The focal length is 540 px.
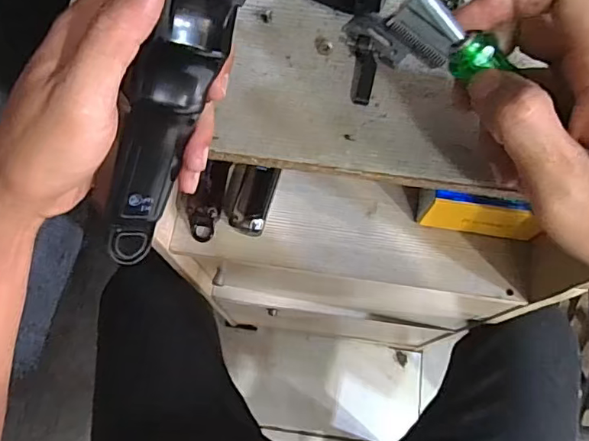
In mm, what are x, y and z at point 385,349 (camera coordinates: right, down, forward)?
(193, 273, 1162)

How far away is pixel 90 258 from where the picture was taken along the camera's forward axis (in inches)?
34.06

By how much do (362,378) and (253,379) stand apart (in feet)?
0.757

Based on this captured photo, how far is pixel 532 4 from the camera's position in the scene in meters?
0.215

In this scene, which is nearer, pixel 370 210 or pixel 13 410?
pixel 370 210

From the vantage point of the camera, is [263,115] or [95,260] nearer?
[263,115]

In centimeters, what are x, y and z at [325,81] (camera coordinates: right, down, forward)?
(1.8, -8.3, 31.6)

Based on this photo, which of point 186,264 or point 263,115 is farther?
point 186,264

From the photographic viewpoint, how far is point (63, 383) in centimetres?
84.4

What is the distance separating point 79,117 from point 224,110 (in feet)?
0.348

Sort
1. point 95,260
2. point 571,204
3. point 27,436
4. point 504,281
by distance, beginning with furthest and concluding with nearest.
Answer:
point 95,260, point 27,436, point 504,281, point 571,204

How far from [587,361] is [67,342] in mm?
781

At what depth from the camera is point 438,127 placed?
0.995 feet

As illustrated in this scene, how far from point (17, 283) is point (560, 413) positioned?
0.580m

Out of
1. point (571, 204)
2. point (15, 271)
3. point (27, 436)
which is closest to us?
point (571, 204)

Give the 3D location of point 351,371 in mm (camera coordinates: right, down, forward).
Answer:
(121, 319, 1154)

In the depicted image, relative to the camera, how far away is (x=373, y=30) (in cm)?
32.1

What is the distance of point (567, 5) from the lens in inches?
8.03

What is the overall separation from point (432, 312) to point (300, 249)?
321mm

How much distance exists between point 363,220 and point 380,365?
0.664 m

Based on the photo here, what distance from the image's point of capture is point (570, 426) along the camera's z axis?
0.615 metres

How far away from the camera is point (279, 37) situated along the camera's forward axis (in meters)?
0.325

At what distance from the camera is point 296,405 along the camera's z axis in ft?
3.721
